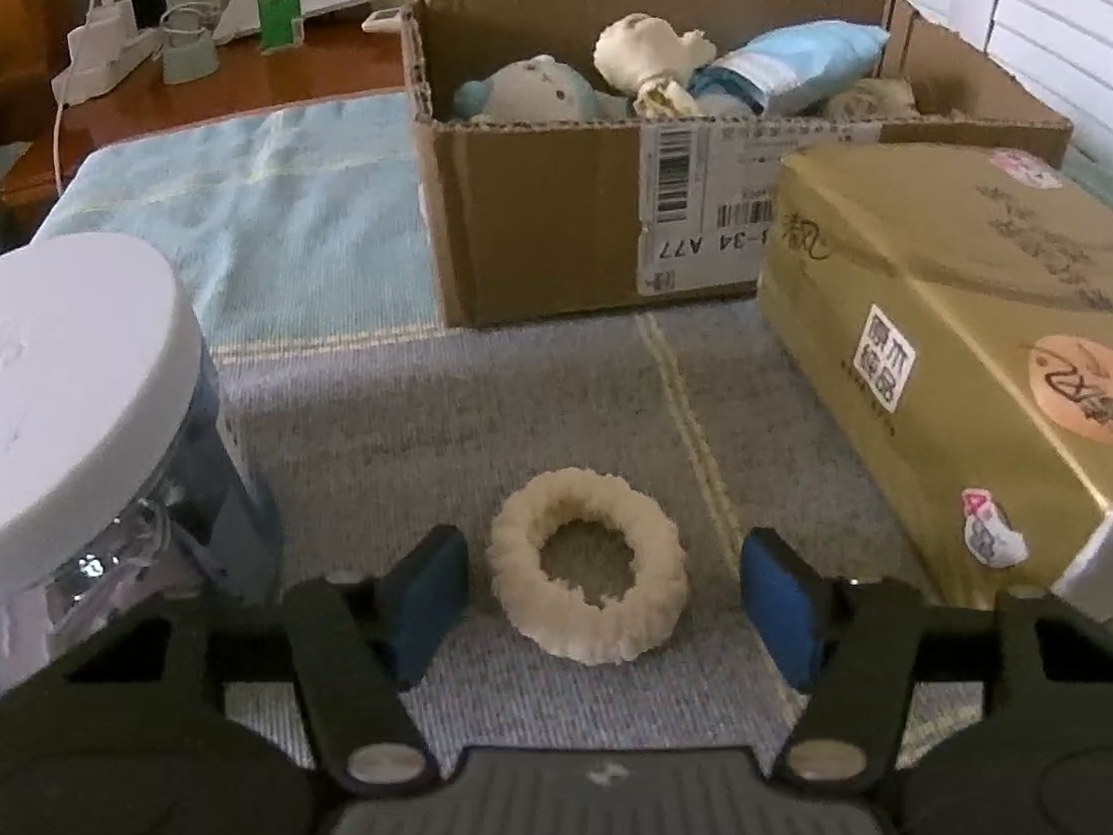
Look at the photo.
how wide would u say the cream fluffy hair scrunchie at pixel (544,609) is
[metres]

0.040 m

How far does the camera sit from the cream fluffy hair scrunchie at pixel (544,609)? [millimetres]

145 mm

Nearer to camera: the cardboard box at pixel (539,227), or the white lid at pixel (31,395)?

The white lid

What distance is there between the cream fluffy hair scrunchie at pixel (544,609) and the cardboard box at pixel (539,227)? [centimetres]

10.5 cm

